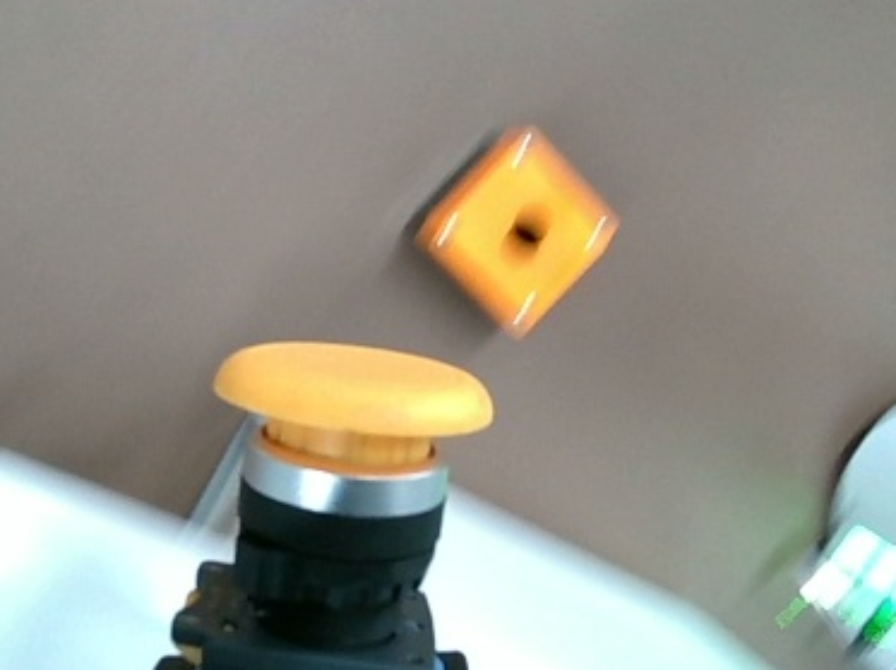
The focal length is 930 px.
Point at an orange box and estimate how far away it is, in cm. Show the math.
Location: (520, 226)
Endpoints: (465, 173), (574, 282)
Size in pixels = √((574 - 465)² + (282 - 173)²) = 154 px
Real size ≈ 8.6 cm
Distance = focal length × real size / size in pixels = 930 × 8.6 / 154 = 51.9 cm
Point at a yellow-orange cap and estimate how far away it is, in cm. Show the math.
Location: (371, 407)
Endpoints: (214, 385), (487, 424)
Size in pixels = √((487 - 214)² + (424 - 385)²) = 276 px
Real size ≈ 3.9 cm
Distance = focal length × real size / size in pixels = 930 × 3.9 / 276 = 13.1 cm
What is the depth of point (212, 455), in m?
0.567
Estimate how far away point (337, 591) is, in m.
0.127
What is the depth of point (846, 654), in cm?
71.1
